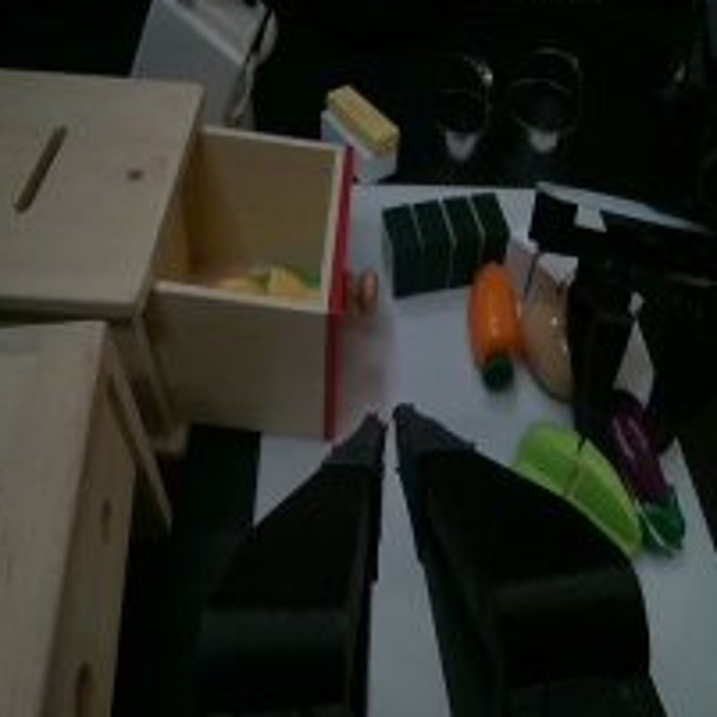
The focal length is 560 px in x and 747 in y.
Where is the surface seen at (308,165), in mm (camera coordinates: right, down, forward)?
(-33, -95, 369)

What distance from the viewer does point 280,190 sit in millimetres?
380

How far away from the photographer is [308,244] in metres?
0.40

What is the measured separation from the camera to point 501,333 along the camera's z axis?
36.5 cm

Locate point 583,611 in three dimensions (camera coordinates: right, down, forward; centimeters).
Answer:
(2.9, 2.5, 7.1)

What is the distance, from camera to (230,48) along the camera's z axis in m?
0.39

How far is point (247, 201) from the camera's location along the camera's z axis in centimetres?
38.5

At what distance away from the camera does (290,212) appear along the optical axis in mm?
387

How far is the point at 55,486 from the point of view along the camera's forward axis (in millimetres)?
209

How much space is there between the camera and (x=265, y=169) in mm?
372

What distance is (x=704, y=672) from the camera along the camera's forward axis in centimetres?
29.0
